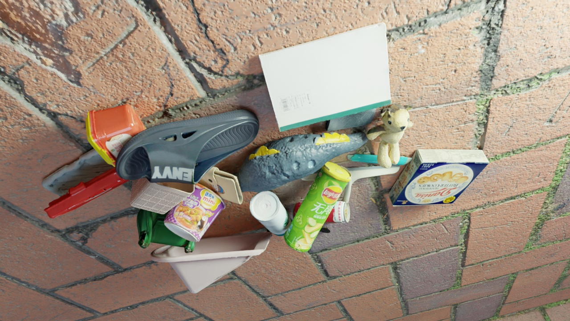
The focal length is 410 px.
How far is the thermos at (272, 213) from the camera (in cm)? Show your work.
Opposite edges: (253, 196), (287, 229)
True span across the view ~ 11.2 cm
Span in the image = sqrt((287 - 253)**2 + (229 - 196)**2) = 47 px
Distance = focal length * true span / span in the image = 410 * 11.2 / 47 = 97.7 cm
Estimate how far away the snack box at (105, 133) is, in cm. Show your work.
Opposite edges: (127, 104), (113, 166)
True span across the view ~ 11.0 cm
Span in the image = sqrt((127 - 113)**2 + (166 - 104)**2) = 64 px
Distance = focal length * true span / span in the image = 410 * 11.0 / 64 = 70.5 cm
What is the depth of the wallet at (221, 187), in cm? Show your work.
Opposite edges: (204, 173), (243, 199)
True span across the view ~ 9.8 cm
Span in the image = sqrt((243 - 204)**2 + (199 - 173)**2) = 47 px
Distance = focal length * true span / span in the image = 410 * 9.8 / 47 = 85.5 cm
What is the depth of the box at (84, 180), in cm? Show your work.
Opposite edges: (44, 209), (116, 170)
True span across the view ~ 15.9 cm
Span in the image = sqrt((116 - 44)**2 + (209 - 170)**2) = 82 px
Distance = focal length * true span / span in the image = 410 * 15.9 / 82 = 79.5 cm
